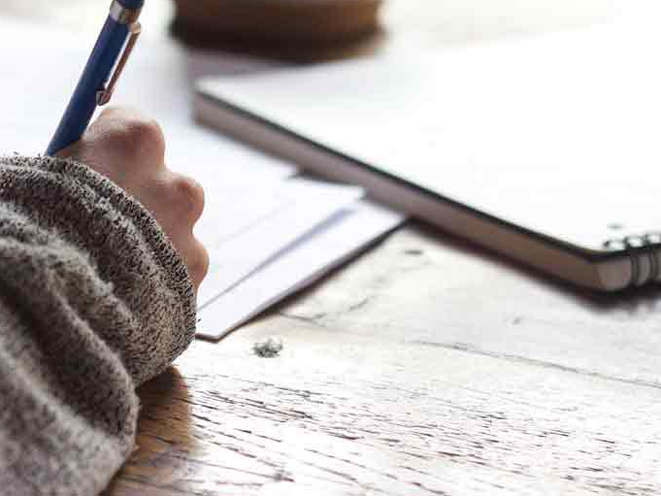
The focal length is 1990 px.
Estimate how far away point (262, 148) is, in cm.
78.9
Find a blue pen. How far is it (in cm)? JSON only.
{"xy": [107, 55], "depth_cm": 63.1}
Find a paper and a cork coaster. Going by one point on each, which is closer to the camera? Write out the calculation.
Paper: pixel (297, 266), depth: about 67.7 cm
Cork coaster: pixel (274, 22), depth: about 94.0 cm
Compare the depths: 67.7 < 94.0
Answer: paper
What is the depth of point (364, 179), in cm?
74.4
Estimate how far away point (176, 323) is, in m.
0.597
